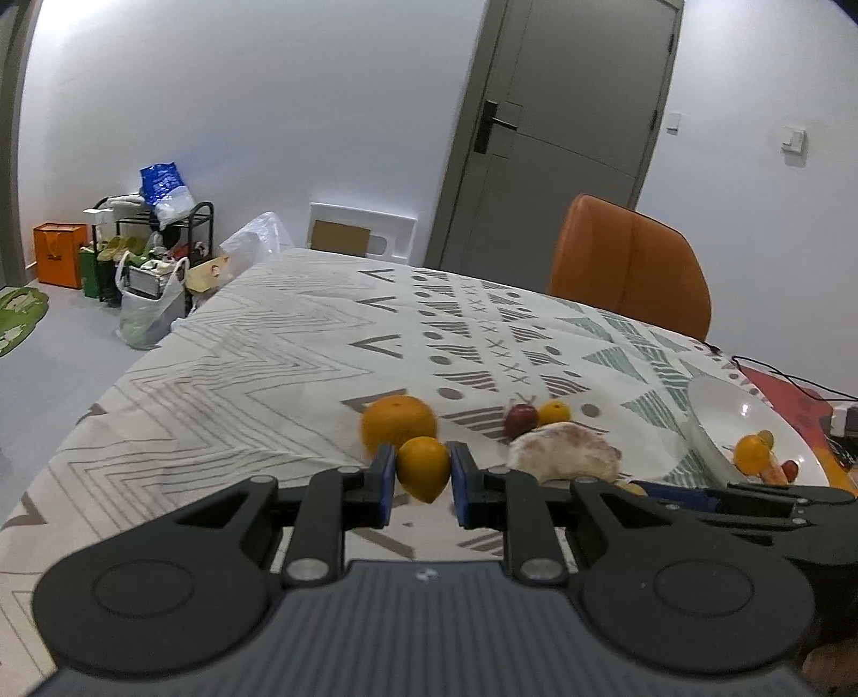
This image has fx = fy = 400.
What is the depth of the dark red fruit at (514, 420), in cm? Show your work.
Physical size ≈ 2.7 cm
Endpoints: (503, 427), (537, 409)
Size in pixels = √((537 - 503)² + (427 - 409)²) = 38 px
Depth = focal length × physical size / size in pixels = 400 × 2.7 / 38 = 28.4 cm
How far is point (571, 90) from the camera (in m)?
1.36
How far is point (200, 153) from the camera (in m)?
1.45
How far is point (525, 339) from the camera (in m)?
0.41
